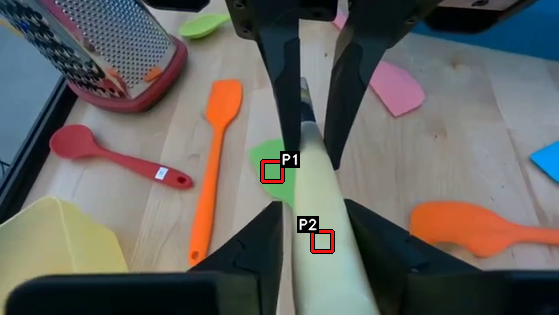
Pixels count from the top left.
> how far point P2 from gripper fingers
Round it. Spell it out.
three centimetres
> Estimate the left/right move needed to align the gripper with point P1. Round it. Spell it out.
left by two centimetres
